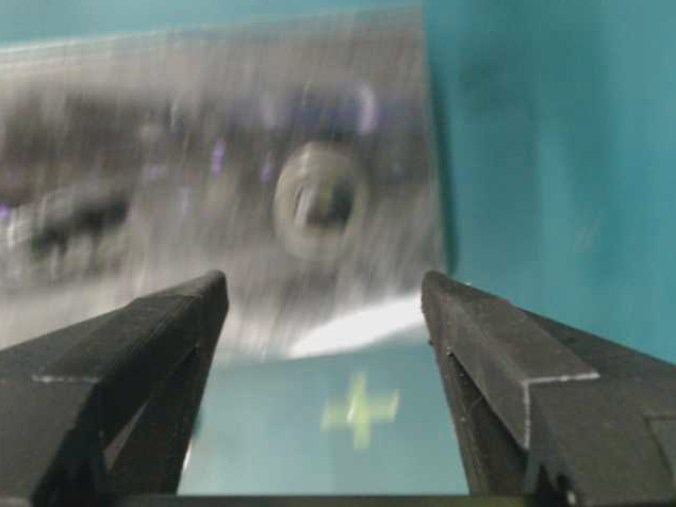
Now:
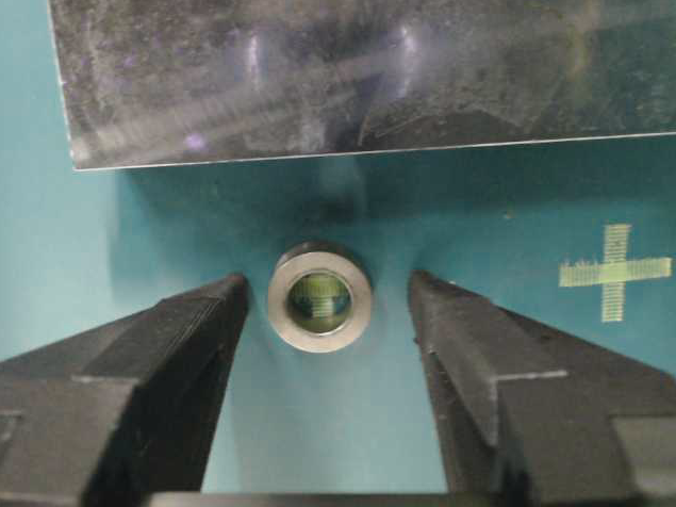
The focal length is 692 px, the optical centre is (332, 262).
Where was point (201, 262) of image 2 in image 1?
hidden
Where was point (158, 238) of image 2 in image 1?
hidden
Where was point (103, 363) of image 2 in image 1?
on the gripper
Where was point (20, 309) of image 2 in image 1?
out of view
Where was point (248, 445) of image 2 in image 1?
out of view
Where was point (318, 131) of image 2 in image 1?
hidden
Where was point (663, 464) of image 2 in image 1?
out of view
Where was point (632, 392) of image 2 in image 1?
on the gripper
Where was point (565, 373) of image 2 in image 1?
on the gripper
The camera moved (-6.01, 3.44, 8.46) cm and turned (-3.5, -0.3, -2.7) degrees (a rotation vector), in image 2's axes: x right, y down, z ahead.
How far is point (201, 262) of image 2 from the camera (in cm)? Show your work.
Match in image 1: hidden, so can't triangulate
Estimated depth ≈ 16.6 cm
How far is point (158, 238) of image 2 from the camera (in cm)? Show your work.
Match in image 1: hidden, so can't triangulate
Estimated depth ≈ 16.5 cm
